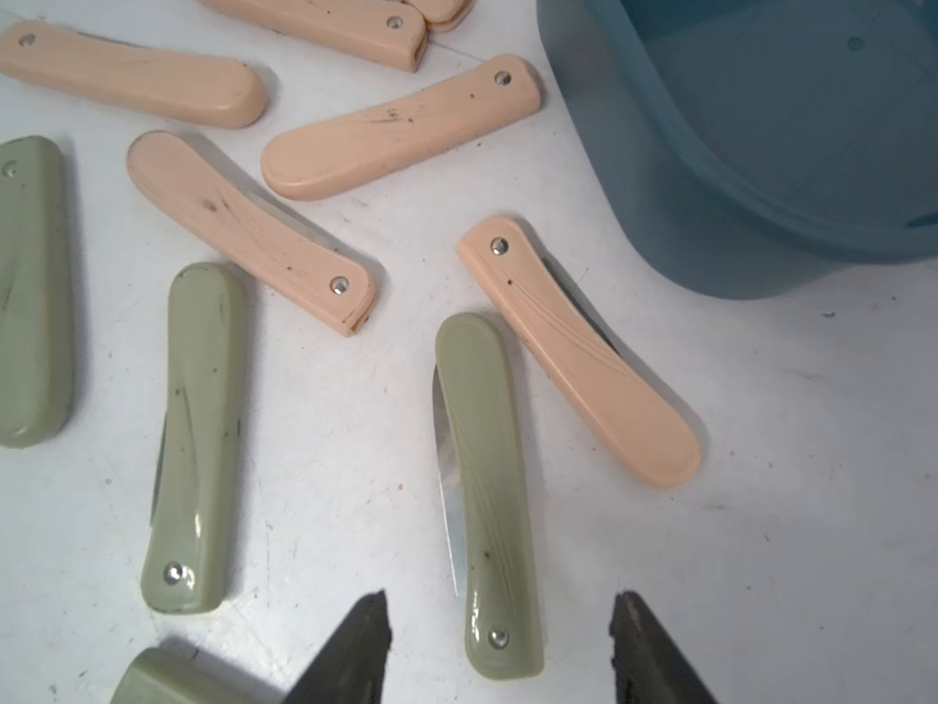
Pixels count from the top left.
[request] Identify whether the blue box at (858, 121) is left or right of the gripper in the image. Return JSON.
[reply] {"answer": "right"}
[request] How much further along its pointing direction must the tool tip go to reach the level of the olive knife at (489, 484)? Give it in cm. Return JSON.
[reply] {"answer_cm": 4.5}
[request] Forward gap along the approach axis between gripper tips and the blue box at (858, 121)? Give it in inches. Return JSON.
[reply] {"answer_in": 4.8}
